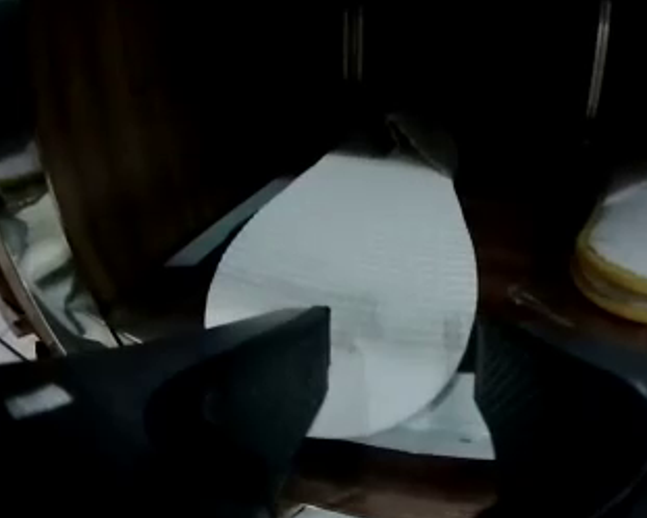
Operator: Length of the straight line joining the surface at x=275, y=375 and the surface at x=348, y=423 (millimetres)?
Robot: About 67 millimetres apart.
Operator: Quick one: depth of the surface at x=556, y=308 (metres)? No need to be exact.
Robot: Somewhere near 0.14 metres.
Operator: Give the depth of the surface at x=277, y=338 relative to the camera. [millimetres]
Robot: Its depth is about 79 millimetres.
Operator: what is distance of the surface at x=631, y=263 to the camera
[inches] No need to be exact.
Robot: Around 5 inches.
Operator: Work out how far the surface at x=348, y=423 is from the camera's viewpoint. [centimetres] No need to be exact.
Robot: The depth is 13 centimetres.
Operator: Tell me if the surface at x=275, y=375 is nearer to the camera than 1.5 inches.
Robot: No
